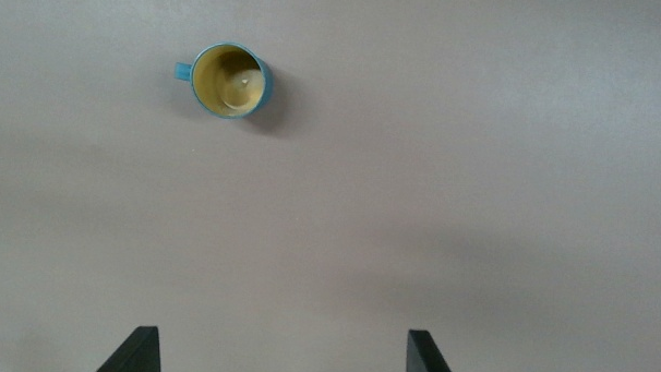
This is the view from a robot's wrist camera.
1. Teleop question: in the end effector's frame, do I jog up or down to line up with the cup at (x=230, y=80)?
up
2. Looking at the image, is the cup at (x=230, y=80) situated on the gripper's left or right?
left
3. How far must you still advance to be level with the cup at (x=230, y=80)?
0.409 m
